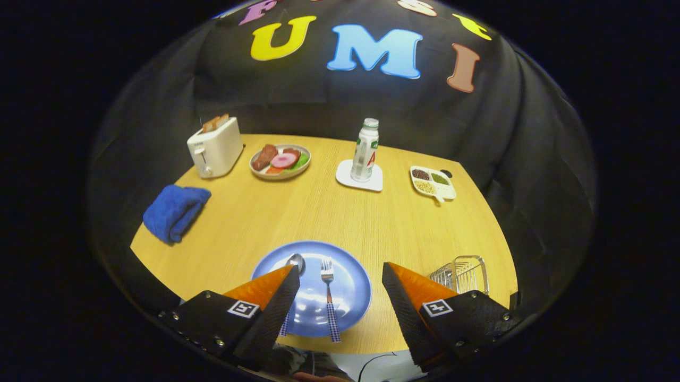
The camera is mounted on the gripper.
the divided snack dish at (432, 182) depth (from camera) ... 53.2 centimetres
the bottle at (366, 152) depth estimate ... 43.7 centimetres
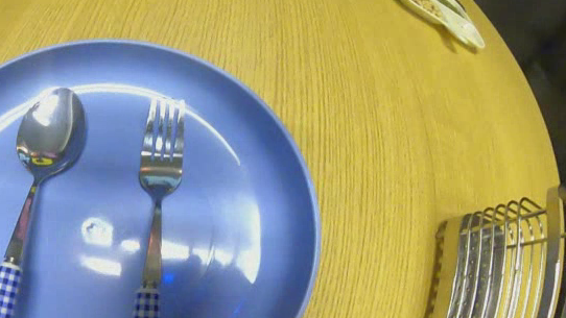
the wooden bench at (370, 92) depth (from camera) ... 25.6 centimetres
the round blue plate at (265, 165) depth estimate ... 16.7 centimetres
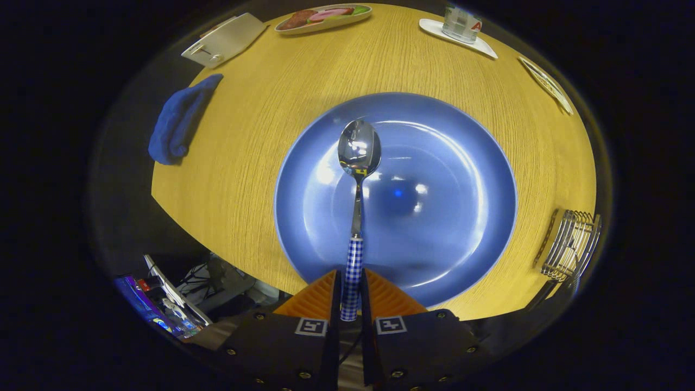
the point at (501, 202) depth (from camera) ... 10.9 centimetres
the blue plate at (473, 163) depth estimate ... 12.5 centimetres
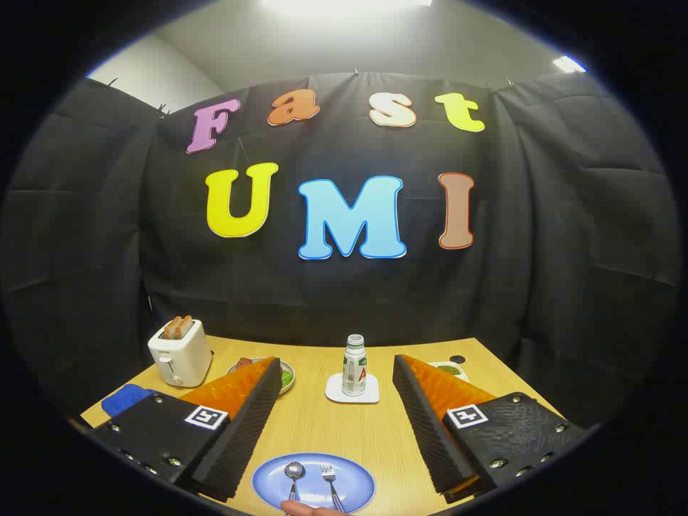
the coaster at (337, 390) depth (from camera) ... 50.9 centimetres
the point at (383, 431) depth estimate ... 35.2 centimetres
